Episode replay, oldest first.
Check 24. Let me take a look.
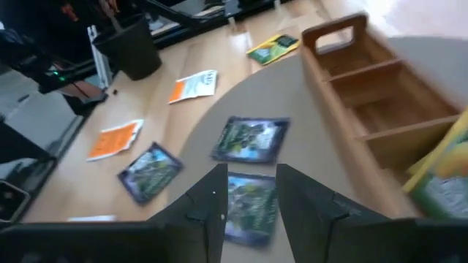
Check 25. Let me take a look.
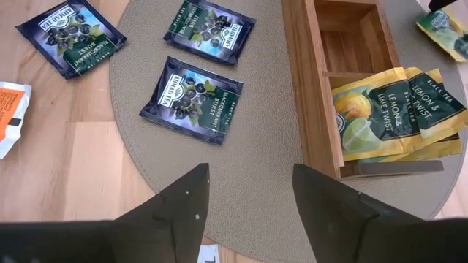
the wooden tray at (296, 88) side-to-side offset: right: 5.1cm
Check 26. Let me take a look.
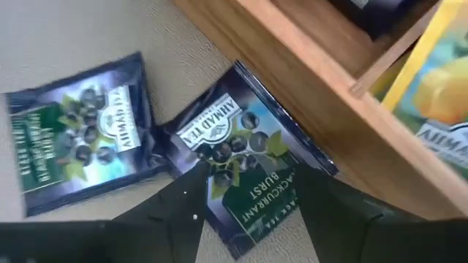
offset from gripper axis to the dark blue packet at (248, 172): left: 0.3cm / up: 0.0cm
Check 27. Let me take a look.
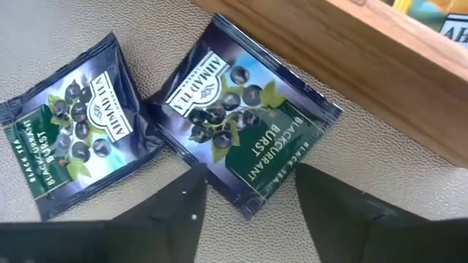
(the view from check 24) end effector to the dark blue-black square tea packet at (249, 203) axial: 7.7cm
